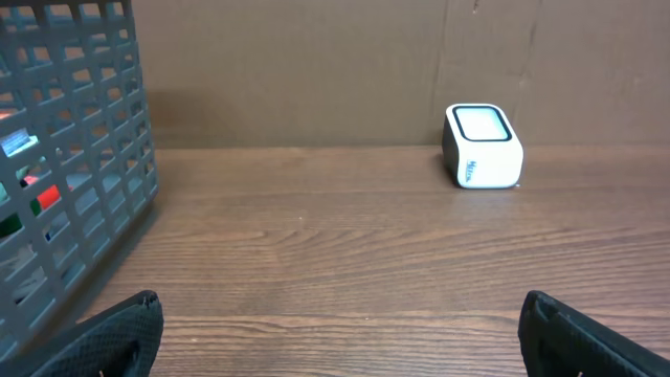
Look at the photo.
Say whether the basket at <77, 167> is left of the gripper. Yes
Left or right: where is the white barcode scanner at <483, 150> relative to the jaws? Right
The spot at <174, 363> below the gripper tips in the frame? Yes
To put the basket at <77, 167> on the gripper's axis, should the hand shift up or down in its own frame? Down
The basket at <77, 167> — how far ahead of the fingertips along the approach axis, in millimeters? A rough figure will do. 174mm
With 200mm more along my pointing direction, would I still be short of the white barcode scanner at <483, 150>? Yes
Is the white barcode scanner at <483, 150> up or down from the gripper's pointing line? Down
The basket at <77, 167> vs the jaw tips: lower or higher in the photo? Higher
